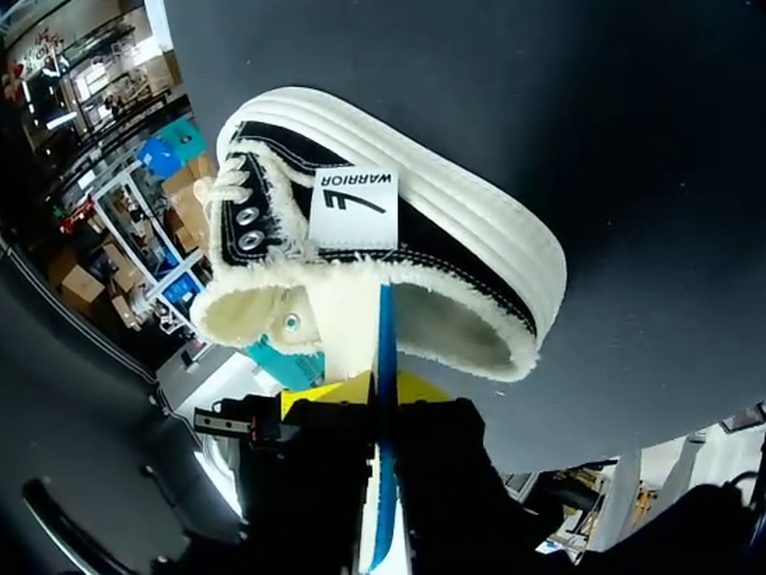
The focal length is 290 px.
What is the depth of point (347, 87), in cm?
14.1
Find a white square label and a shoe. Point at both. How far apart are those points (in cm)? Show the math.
White square label: at (354, 197), depth: about 11.6 cm
Shoe: at (476, 267), depth: about 10.6 cm
Gap in the image plane: about 5.4 cm
Depth gap = 11.6 - 10.6 = 1.0 cm
Straight-line distance = sqrt(gap in the image plane^2 + depth gap^2) = sqrt(5.4^2 + 1.0^2) = 5.5 cm
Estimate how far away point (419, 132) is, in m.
0.13
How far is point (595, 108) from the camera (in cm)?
6.8
